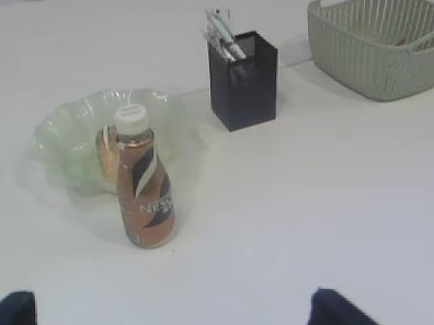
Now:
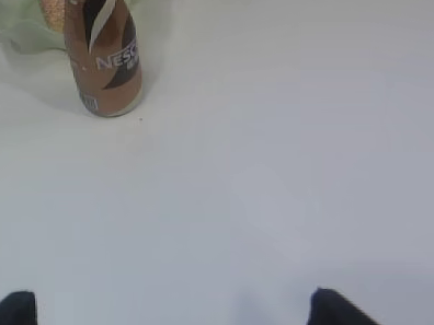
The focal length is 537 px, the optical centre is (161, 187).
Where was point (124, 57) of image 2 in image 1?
[161, 204]
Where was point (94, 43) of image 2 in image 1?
[139, 195]
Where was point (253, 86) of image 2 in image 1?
[265, 227]
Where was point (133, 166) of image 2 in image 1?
[166, 290]
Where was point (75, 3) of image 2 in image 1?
[126, 168]
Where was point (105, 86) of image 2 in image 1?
[146, 225]
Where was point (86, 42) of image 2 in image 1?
[132, 194]
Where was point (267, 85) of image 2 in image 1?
[276, 226]
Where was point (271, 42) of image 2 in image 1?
[280, 190]
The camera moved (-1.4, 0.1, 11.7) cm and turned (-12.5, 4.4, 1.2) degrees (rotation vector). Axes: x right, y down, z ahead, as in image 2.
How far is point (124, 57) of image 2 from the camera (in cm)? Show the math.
Same point in image 1: (161, 204)
Lens distortion: small
Without the rotation = (161, 204) rotated by (12.5, -4.4, -1.2) degrees = (118, 86)
Shift in y = 86 - 57 = 29 px
Pixels from centre = 86 - 187 = -101 px
Depth = (focal length * move down - pixels from centre * move ahead) / shift = (537 * 0.1 - (-101) * 11.7) / 29 = (53.7 - (-1181.7)) / 29 = 1235.4 / 29 = 42.6 cm
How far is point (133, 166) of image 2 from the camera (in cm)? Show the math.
Same point in image 1: (166, 290)
Lens distortion: small
Without the rotation = (166, 290) rotated by (12.5, -4.4, -1.2) degrees = (126, 172)
Shift in x = 126 - 133 = -7 px, too small to triangulate
Estimated depth ~ 43.4 cm
